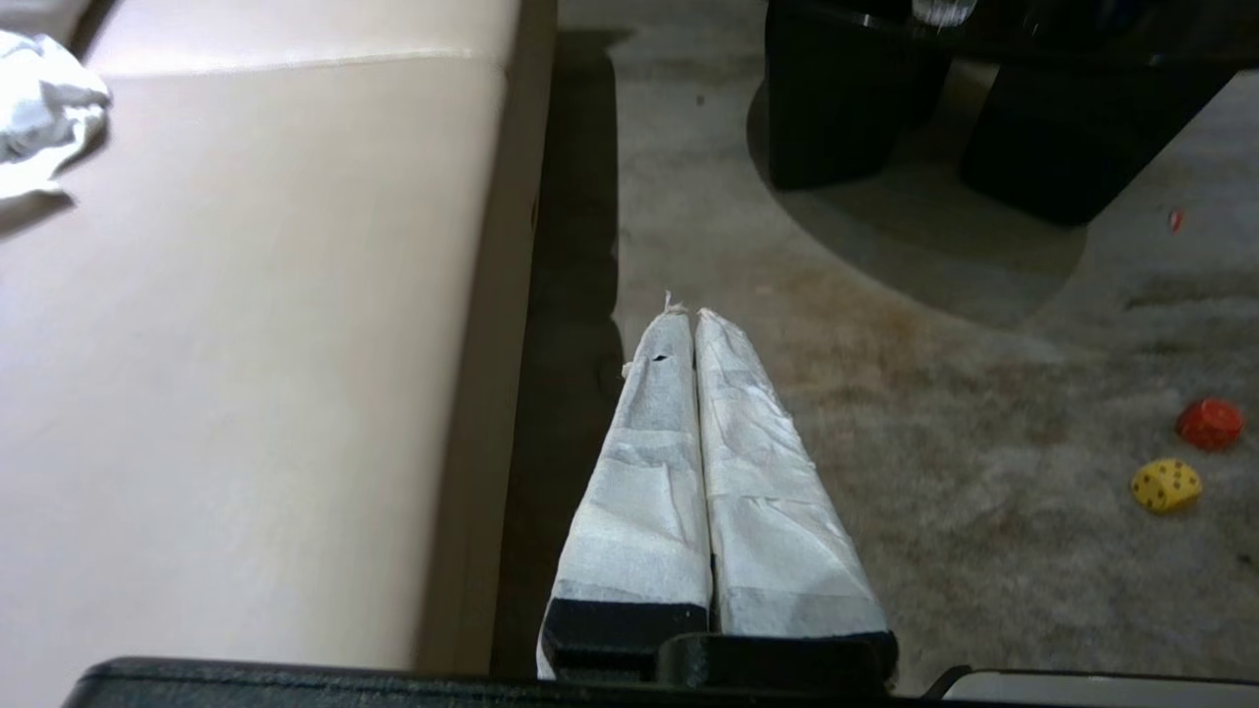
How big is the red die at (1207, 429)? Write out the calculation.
Actual size ≈ 7.1 cm
Opposite edges: (1198, 448), (1222, 399)
Apparent size = √((1222 − 1198)² + (448 − 399)²) = 55 px
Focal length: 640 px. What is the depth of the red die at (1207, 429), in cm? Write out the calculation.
Depth = focal length × actual size ÷ apparent size = 640 × 7.1 ÷ 55 = 82.6 cm
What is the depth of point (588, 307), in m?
1.031
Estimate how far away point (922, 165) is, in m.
1.243
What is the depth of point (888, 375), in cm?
93.2
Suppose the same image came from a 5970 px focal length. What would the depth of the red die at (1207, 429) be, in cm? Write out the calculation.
Depth = focal length × actual size ÷ apparent size = 5970 × 7.1 ÷ 55 = 770.7 cm
